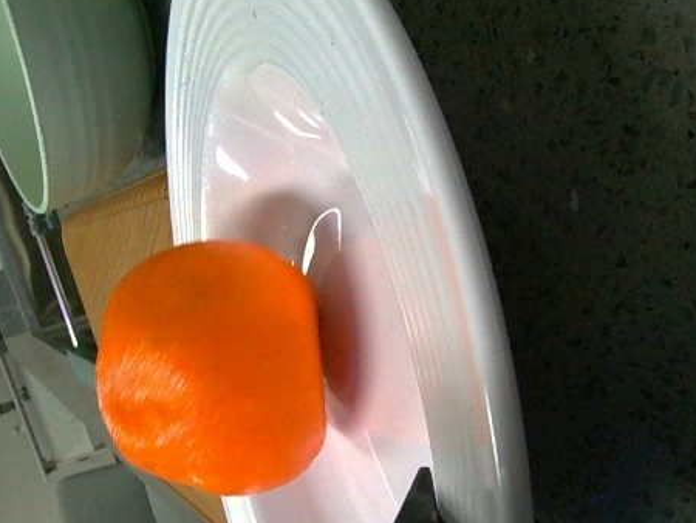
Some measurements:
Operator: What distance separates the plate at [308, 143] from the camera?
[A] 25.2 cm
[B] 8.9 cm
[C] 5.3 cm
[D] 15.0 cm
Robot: [D] 15.0 cm
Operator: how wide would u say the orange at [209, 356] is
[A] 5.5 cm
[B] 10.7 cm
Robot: [A] 5.5 cm
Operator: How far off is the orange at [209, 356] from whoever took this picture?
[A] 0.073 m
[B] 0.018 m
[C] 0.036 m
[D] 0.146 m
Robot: [D] 0.146 m
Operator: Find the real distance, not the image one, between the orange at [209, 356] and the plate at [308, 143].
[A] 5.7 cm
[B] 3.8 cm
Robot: [A] 5.7 cm
